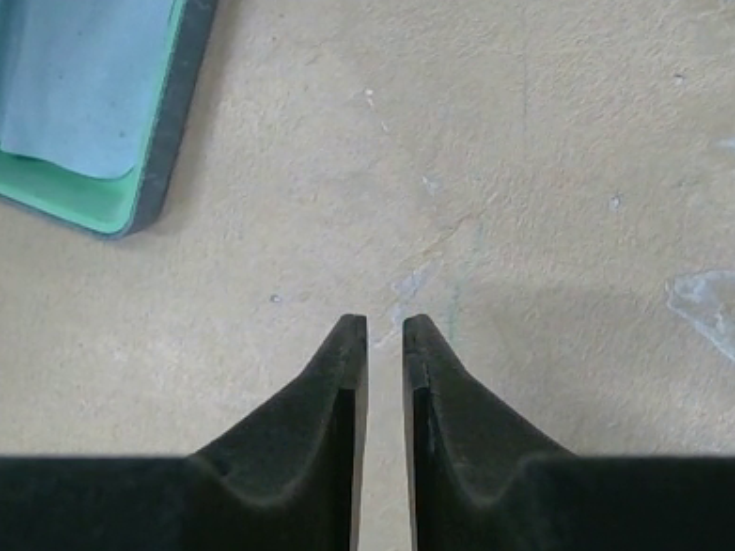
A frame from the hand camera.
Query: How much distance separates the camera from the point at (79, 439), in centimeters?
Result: Roughly 22.8 centimeters from the viewpoint.
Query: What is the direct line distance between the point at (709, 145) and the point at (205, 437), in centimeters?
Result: ~15.7 centimeters
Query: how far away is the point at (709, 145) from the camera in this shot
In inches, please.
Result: Estimated at 6.7 inches.
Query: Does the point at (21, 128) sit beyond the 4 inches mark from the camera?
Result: Yes.
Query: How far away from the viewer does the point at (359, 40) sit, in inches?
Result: Depth: 7.3 inches.
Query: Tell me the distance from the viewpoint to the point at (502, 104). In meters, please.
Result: It's roughly 0.180 meters from the lens.
